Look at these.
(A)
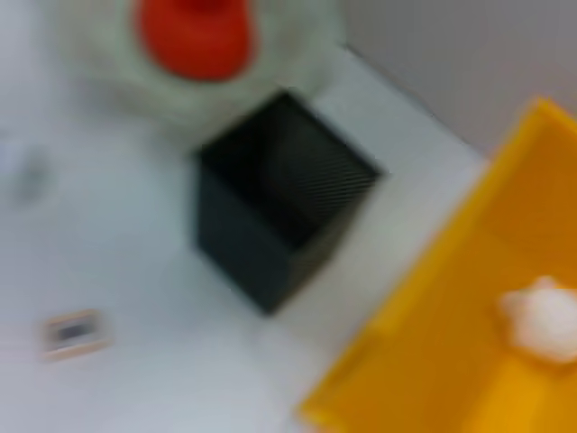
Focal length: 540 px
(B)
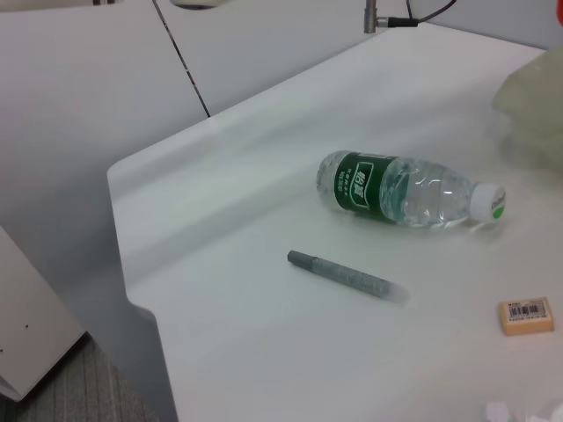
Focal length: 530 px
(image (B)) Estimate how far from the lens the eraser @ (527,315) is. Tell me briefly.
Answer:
14 inches, roughly.
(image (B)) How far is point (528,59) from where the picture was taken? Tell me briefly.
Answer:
Somewhere near 27 inches.
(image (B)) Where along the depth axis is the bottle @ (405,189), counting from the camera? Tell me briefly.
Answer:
Somewhere near 18 inches.
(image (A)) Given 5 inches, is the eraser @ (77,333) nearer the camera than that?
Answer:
no
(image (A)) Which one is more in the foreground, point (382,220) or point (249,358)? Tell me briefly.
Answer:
Point (249,358) is closer to the camera.
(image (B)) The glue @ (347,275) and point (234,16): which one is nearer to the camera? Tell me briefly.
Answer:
Looks like the glue @ (347,275).
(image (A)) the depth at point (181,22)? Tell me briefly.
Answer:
Around 15 inches.
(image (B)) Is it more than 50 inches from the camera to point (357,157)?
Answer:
no
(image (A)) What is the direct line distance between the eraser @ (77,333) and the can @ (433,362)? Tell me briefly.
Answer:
It's about 9 inches.
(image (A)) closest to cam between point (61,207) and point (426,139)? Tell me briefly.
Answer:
Point (61,207) is closest.
